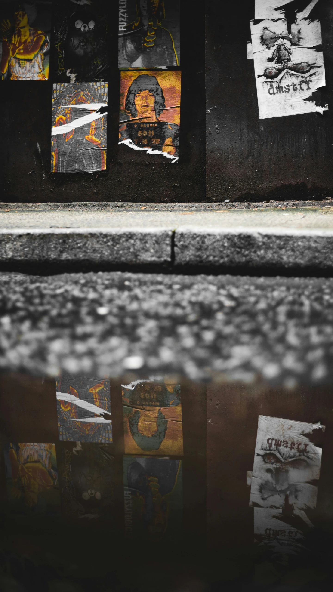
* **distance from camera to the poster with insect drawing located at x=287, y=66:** 6.8 ft
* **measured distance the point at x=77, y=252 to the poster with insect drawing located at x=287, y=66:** 4.9 ft
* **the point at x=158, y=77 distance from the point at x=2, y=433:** 6.6 ft
